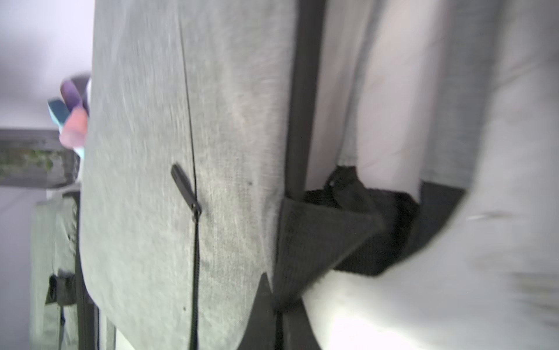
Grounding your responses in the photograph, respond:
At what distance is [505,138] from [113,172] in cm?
25.3

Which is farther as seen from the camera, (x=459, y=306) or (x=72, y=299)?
(x=72, y=299)

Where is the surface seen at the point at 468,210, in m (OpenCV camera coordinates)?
(0.068, 0.012, 0.069)

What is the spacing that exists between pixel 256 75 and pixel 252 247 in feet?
0.236

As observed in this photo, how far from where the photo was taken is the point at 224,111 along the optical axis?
0.317ft

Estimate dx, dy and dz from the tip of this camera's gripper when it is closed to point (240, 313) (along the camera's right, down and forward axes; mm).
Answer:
(-20, 18, 7)

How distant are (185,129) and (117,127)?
102 mm

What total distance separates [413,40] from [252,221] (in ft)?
0.307

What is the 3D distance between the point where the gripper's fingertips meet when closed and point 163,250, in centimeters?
9.0

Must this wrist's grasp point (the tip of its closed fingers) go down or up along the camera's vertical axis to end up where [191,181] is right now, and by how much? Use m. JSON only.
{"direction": "up", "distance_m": 0.046}

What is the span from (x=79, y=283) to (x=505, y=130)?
16.77 inches

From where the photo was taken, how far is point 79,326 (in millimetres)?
267

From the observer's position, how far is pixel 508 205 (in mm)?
65

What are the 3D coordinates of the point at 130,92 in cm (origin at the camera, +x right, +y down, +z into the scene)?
(-11.7, -6.0, 15.6)

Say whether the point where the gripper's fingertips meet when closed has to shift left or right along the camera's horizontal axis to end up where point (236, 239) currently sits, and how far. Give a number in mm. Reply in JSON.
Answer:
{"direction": "left", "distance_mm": 21}

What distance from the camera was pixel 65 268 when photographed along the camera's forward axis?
0.927 feet

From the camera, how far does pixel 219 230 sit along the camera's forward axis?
106 millimetres

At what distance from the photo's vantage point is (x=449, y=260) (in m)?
0.073

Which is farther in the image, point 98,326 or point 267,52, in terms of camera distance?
point 98,326

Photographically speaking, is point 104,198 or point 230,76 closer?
point 230,76

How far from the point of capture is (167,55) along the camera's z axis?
4.83 inches

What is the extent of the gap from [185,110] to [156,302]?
134 millimetres

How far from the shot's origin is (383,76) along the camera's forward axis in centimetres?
7.8

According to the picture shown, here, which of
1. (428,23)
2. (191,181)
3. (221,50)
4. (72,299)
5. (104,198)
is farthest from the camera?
(72,299)

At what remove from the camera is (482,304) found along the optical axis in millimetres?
71

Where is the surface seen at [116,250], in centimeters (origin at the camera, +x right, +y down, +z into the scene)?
(-15.1, 6.8, 18.4)

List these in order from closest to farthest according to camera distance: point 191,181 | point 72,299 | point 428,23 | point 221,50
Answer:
point 428,23 < point 221,50 < point 191,181 < point 72,299
